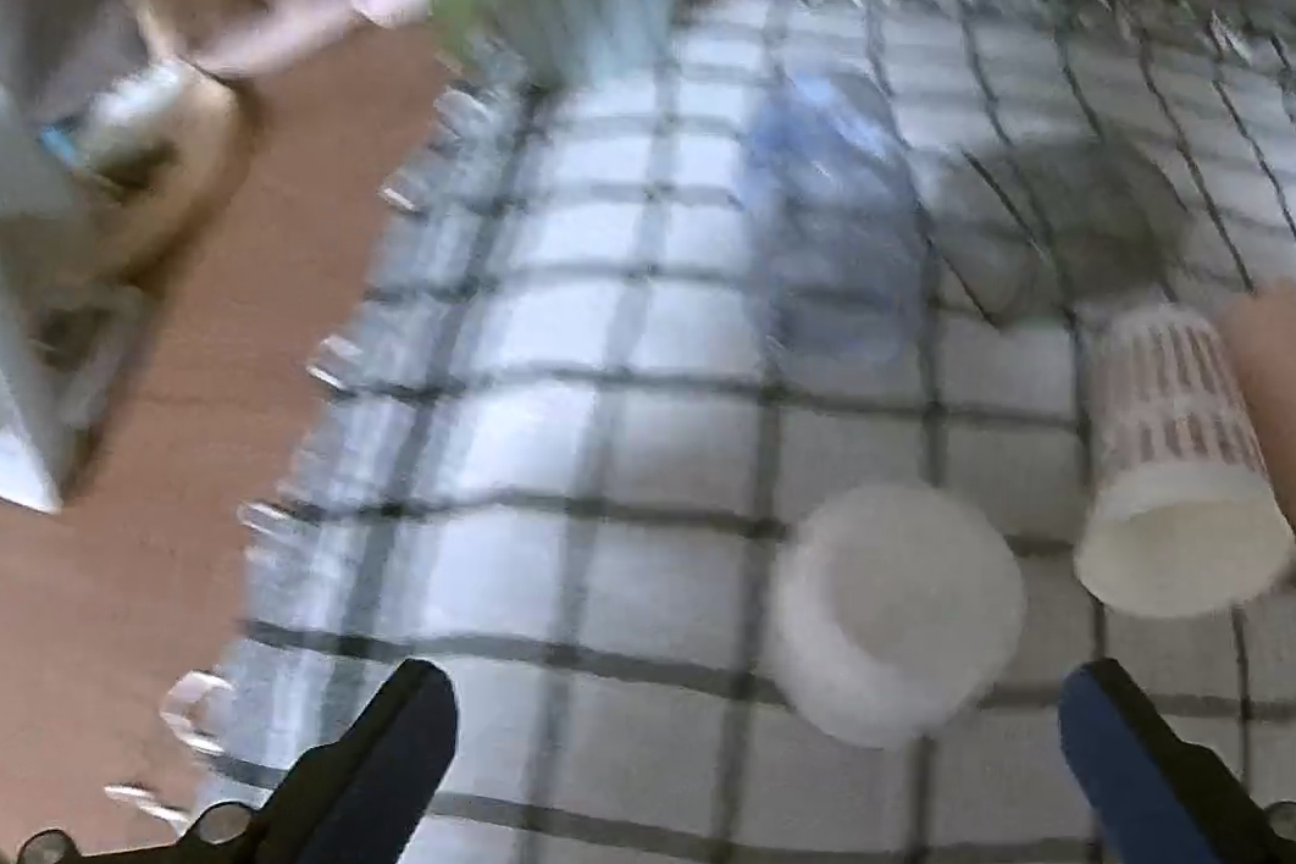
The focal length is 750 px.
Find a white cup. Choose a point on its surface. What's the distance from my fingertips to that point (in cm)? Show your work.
Where the fingertips would meet: at (756, 650), depth ≈ 13.1 cm
White cup: at (898, 593), depth ≈ 17.9 cm
Ahead = object depth − fingertip depth = 17.9 − 13.1 = 4.8 cm
Right of the fingertips ≈ 3.5 cm
Down from the fingertips ≈ -0.1 cm
Total distance = √(ahead² + right² + down²) = √(4.8² + 3.5² + (-0.1)²) = 5.9 cm
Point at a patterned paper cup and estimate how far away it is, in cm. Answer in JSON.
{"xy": [1190, 532], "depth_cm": 20.4}
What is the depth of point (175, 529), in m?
0.256
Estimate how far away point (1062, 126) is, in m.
0.360
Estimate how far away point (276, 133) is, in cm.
38.9
